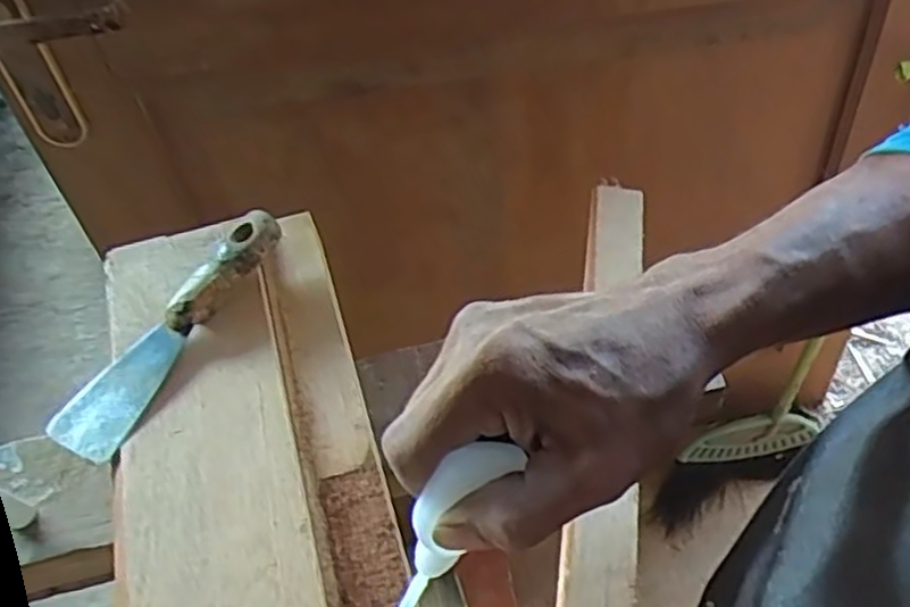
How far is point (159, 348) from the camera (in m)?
0.433
